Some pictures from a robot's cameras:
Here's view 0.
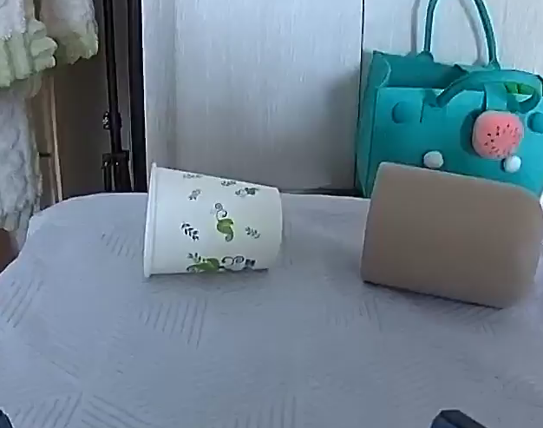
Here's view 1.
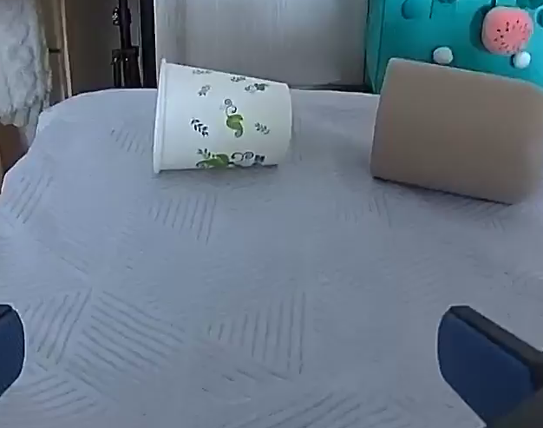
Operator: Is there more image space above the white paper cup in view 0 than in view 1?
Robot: yes
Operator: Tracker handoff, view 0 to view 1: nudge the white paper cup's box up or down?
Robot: up
